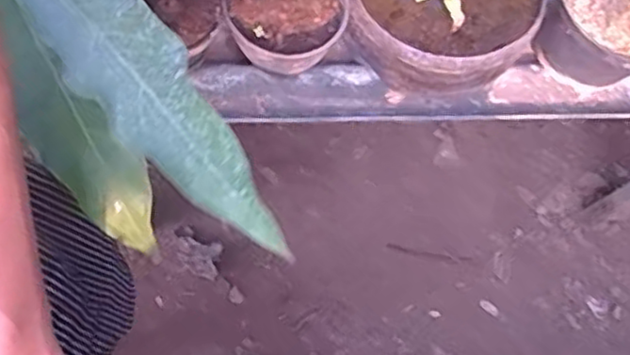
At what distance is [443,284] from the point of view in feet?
4.53

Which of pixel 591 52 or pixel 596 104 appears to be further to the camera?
pixel 596 104

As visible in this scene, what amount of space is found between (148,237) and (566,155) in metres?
1.15

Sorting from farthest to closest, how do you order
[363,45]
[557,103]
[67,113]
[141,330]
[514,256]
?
[514,256]
[141,330]
[557,103]
[363,45]
[67,113]

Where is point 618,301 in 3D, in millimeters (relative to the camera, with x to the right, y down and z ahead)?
(587, 239, 1418)

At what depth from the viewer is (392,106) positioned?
918mm

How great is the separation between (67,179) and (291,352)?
2.679ft

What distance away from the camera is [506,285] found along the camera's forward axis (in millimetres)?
1399

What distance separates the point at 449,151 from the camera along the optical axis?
147.9 centimetres

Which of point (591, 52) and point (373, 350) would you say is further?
point (373, 350)

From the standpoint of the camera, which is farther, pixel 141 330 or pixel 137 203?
pixel 141 330

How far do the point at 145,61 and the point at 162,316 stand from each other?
2.947ft

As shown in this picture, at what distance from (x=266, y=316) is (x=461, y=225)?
0.44m

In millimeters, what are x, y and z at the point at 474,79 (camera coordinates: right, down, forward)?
(187, -117, 834)

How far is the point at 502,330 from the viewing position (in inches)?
53.61

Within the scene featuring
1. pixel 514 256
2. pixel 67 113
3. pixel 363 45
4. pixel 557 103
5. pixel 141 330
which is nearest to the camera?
pixel 67 113

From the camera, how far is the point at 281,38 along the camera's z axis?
81.1 cm

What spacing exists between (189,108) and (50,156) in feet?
0.54

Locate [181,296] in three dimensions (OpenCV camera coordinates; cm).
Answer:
(-25.2, 22.0, 130.5)

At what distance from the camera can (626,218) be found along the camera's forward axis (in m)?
1.48

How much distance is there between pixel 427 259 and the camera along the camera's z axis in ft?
4.58

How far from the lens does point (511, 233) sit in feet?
4.74

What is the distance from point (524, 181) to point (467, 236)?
0.582 feet
